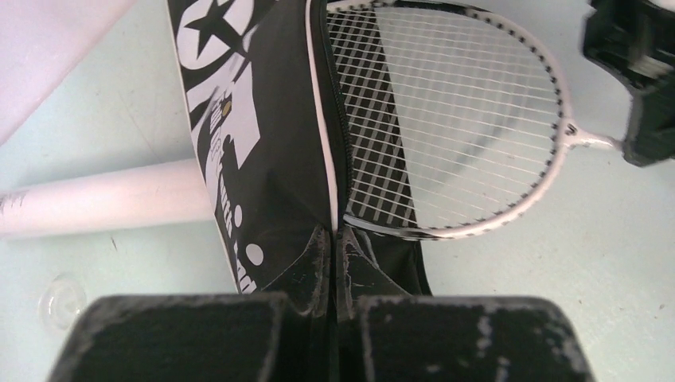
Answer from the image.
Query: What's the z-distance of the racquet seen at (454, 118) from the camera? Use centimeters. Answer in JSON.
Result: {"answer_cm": 32.0}
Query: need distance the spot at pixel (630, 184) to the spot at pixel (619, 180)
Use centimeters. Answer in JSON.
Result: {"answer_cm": 0.7}
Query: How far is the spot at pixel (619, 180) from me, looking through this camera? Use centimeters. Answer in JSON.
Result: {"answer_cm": 27.3}
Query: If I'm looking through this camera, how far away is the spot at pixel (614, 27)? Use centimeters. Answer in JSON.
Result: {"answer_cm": 12.9}
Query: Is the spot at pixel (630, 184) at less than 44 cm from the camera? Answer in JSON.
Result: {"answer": true}
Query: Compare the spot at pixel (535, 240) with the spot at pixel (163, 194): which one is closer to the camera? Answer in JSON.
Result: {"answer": "spot at pixel (535, 240)"}
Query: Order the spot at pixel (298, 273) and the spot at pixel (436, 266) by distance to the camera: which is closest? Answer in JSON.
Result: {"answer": "spot at pixel (298, 273)"}
